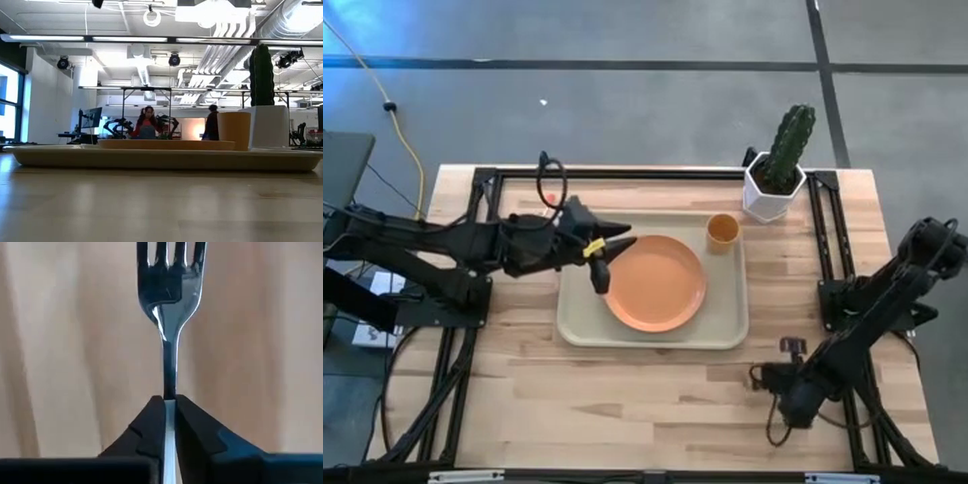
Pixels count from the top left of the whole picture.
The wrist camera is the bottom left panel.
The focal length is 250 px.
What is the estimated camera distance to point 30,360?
128mm

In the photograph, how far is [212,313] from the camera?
12.4cm

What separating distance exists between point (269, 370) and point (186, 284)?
0.064 metres

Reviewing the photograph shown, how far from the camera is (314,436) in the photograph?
133 mm

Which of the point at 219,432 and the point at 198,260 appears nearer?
the point at 219,432

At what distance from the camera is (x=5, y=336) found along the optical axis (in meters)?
0.127

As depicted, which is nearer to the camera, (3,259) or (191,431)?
(191,431)

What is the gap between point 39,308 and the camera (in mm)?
124

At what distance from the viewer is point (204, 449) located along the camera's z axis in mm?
63

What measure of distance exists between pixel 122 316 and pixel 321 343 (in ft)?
0.324

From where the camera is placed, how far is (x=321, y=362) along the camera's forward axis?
127mm

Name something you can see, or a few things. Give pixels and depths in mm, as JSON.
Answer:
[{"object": "silver fork", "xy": [170, 271], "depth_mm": 96}]

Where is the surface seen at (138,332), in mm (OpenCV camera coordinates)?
(-12, -15, 126)

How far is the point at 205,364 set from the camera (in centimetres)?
12.8

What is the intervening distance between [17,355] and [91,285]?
55 millimetres

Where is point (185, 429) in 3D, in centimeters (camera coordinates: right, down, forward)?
(0.7, 2.1, 7.9)

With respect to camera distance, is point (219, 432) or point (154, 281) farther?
point (154, 281)

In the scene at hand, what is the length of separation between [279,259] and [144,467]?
12.2 centimetres
